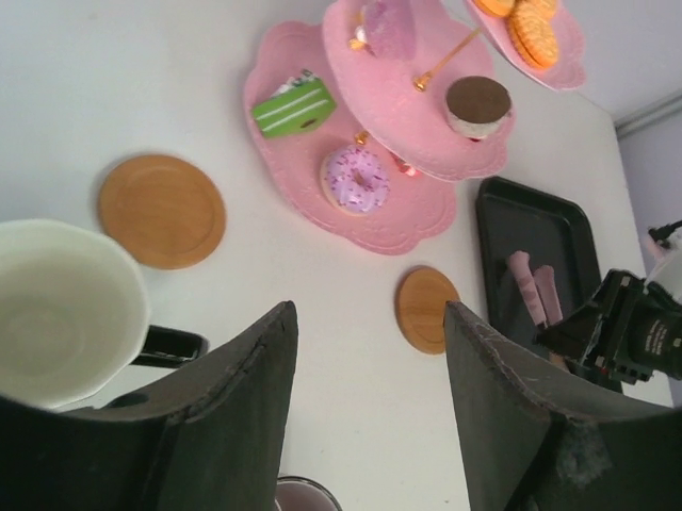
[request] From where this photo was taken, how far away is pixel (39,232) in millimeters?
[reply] That's 216mm.
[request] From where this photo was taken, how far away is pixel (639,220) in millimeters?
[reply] That's 846mm.
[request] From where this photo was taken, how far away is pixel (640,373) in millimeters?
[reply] That's 413mm.
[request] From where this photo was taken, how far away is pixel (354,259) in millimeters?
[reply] That's 438mm.
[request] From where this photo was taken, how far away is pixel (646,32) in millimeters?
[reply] That's 679mm.
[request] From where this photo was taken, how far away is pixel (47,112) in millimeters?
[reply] That's 334mm.
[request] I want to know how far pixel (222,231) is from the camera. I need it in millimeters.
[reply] 372mm.
